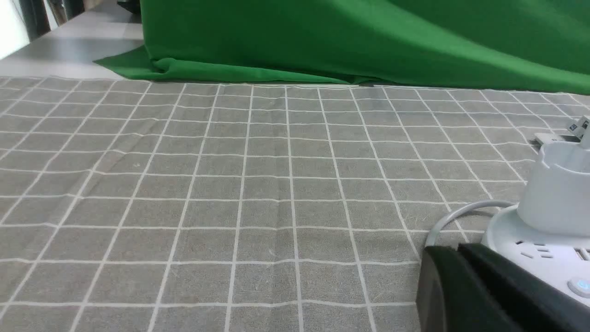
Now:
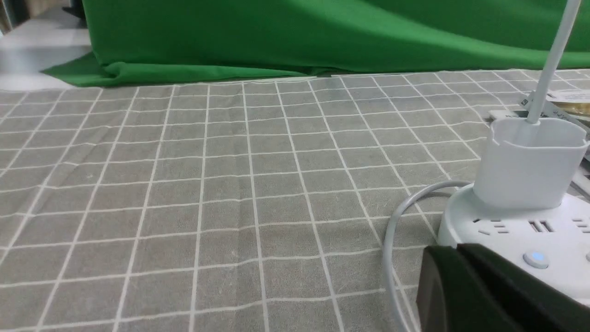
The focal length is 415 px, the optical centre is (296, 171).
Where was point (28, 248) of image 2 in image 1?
[76, 228]
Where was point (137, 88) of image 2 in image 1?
[184, 85]
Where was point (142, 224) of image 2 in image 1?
[184, 215]
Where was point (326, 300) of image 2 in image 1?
[360, 308]
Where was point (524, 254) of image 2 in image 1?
[569, 281]
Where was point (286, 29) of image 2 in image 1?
[333, 37]
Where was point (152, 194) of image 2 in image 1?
[195, 187]
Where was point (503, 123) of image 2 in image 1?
[554, 146]
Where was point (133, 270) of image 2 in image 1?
[175, 258]
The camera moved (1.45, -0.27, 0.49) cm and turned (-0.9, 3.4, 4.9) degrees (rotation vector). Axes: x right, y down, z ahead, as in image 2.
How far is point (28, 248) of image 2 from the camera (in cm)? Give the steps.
Match in image 1: (76, 228)
Lens distortion: small
With the camera's turn undone = (76, 228) rotated by (0.9, -3.4, -4.9) degrees = (50, 243)
Parallax in x = 50 - 28 = 22 px
Pixels from centre = 50 - 296 = -246 px
Depth = (focal length * move right - pixels from centre * move ahead) / parallax = (415 * 1.45 - (-246) * 0.49) / 22 = (601.75 - (-120.54)) / 22 = 722.29 / 22 = 32.8 cm
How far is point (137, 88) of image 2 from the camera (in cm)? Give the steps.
Match in image 1: (184, 85)
Lens distortion: small
With the camera's turn undone = (184, 85) rotated by (0.9, -3.4, -4.9) degrees = (149, 88)
Parallax in x = 149 - 137 = 12 px
Pixels from centre = 149 - 296 = -147 px
Depth = (focal length * move right - pixels from centre * move ahead) / parallax = (415 * 1.45 - (-147) * 0.49) / 12 = (601.75 - (-72.03)) / 12 = 673.78 / 12 = 56.1 cm
